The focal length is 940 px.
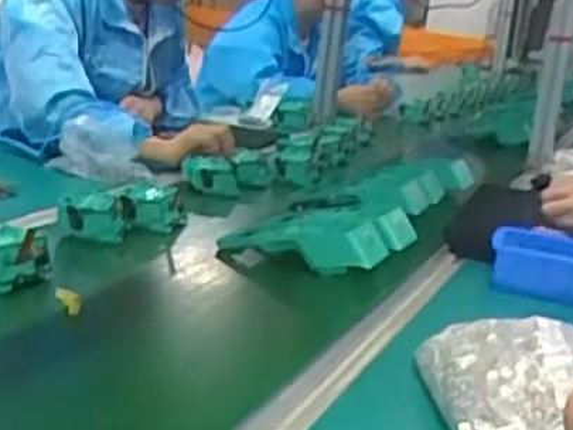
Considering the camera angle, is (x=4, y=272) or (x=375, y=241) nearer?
(x=4, y=272)

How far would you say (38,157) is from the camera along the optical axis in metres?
1.40

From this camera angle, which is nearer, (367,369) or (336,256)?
(367,369)

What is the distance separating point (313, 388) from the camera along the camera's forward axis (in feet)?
2.51

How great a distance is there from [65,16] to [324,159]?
1.607 ft

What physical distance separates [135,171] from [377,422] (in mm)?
718

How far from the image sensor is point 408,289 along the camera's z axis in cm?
105.8

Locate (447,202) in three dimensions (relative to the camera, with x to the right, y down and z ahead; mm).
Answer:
(233, -18, 1378)

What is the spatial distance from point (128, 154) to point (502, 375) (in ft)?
2.59

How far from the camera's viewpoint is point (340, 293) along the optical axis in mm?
1043

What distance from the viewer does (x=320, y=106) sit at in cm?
211.8

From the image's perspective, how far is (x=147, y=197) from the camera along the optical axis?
3.817 ft

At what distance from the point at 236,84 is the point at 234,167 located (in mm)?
873

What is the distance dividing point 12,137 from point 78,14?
0.23 meters

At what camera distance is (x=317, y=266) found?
1069mm

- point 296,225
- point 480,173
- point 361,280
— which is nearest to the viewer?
point 361,280

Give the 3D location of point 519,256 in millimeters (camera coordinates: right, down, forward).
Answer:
(262, 47, 1074)

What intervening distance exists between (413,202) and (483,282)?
24.7 centimetres

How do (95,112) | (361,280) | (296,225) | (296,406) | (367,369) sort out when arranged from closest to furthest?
(296,406) → (367,369) → (361,280) → (296,225) → (95,112)

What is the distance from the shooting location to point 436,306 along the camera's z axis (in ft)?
3.27

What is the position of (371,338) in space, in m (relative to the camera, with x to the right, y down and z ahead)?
(0.079, 0.115, 0.888)

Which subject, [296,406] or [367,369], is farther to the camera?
[367,369]

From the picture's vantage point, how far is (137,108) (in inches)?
63.11
